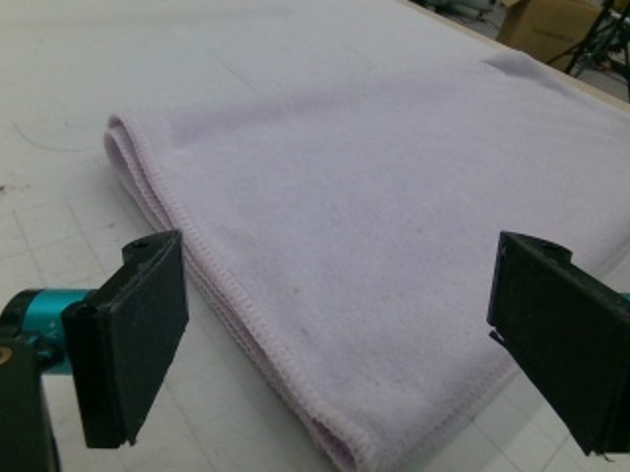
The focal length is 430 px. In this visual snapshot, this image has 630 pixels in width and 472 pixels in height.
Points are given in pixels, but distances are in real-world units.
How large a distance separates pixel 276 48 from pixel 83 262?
0.26 meters

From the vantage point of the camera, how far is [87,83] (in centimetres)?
25.6

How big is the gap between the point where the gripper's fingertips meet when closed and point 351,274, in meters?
0.06

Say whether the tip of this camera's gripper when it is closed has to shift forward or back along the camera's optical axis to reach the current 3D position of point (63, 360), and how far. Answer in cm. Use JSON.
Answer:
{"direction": "back", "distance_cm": 4.5}

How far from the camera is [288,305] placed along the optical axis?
157 millimetres

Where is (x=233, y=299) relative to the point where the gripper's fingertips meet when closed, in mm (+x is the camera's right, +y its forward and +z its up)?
(-33, 34, -15)

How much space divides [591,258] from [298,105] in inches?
7.06

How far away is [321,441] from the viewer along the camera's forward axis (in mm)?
123

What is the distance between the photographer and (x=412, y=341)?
158 millimetres

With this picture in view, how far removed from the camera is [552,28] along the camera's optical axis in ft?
7.91

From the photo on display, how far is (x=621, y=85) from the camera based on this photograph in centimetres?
263.6

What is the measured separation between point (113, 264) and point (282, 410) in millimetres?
86

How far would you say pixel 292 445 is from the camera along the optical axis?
5.09 inches

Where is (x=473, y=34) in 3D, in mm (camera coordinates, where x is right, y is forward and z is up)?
(188, 512, 239)

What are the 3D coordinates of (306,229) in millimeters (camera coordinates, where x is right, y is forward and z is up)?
(-4, 189, 3)

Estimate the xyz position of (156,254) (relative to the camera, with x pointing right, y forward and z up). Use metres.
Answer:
(-0.032, 0.084, -0.004)

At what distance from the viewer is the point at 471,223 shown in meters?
0.22

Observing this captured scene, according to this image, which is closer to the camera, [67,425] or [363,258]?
[67,425]

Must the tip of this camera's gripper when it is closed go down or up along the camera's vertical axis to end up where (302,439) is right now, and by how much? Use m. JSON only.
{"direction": "down", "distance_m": 0.055}

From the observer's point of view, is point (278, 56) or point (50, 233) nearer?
point (50, 233)

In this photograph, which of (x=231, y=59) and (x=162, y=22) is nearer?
(x=231, y=59)

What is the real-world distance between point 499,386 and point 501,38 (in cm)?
295.3

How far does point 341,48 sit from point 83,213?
0.29 metres

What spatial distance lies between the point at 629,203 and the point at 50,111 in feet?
1.12

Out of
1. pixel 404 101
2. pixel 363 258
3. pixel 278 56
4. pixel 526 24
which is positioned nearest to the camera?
pixel 363 258

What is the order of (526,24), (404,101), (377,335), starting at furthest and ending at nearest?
(526,24), (404,101), (377,335)

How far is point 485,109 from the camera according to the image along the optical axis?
1.063 ft
